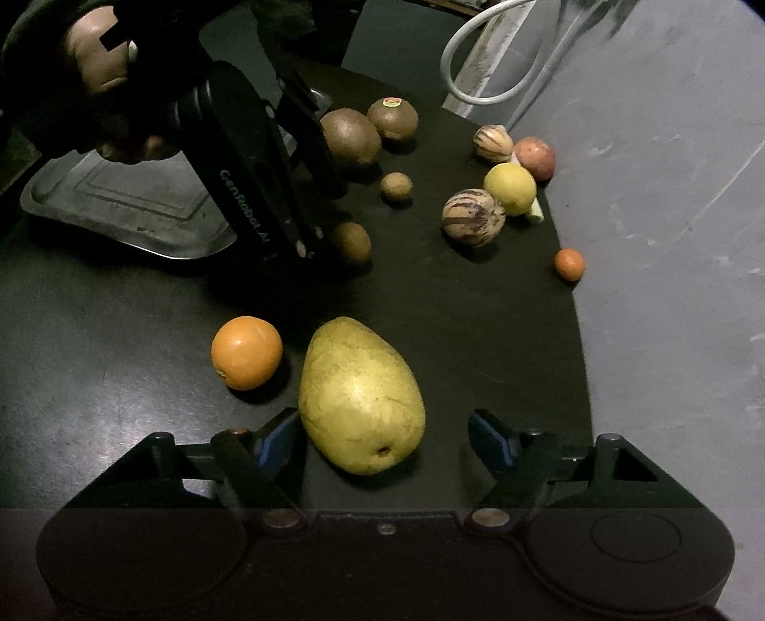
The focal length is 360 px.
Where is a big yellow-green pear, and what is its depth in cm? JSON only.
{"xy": [361, 397], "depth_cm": 13.6}
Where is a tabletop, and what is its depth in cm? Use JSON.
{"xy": [478, 344], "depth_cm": 25.0}
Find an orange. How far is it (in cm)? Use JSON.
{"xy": [246, 352], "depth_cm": 15.3}
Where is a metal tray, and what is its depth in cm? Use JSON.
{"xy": [129, 201], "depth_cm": 20.4}
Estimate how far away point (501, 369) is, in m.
0.246
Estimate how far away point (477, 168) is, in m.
0.413
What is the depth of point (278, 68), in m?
0.138
